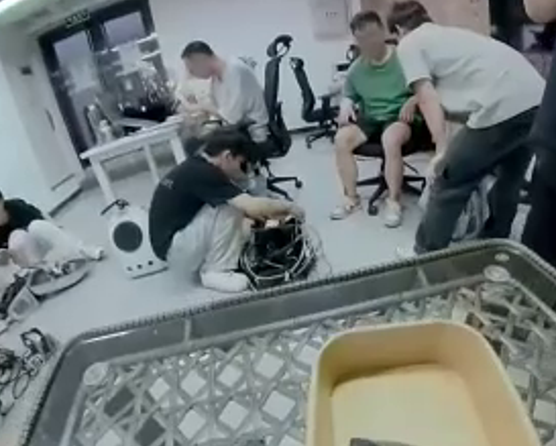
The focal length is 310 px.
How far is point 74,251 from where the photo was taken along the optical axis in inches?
81.39

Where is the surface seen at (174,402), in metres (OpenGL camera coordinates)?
(-0.104, -0.166, -0.255)

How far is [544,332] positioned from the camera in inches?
8.92

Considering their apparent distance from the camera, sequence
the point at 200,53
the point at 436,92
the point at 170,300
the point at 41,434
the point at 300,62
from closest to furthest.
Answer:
the point at 41,434 → the point at 436,92 → the point at 170,300 → the point at 200,53 → the point at 300,62

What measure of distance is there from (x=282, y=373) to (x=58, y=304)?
2.023 metres

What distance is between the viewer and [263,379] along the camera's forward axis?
0.860 feet

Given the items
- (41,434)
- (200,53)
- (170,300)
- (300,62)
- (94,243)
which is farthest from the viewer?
(300,62)

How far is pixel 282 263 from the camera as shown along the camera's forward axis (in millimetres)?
1408

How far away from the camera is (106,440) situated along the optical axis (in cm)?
22.6

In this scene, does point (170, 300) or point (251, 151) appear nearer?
point (170, 300)

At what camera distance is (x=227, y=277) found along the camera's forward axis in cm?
145.7

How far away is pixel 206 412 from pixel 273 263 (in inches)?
45.84

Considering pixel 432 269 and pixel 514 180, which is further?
pixel 514 180

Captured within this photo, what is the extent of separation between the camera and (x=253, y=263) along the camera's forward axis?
1.441m

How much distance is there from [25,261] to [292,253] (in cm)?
189.0

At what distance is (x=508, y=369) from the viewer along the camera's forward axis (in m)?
0.205

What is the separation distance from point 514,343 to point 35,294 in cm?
235.8

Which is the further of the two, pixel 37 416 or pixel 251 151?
pixel 251 151

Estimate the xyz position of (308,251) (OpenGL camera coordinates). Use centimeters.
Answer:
(14.5, -13.3, -146.1)

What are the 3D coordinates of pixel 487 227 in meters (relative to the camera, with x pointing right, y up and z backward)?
(1.087, 0.021, -1.410)

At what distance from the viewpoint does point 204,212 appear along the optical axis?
1.428m

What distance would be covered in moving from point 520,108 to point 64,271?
8.402ft

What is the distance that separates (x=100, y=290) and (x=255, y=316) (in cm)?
177.8
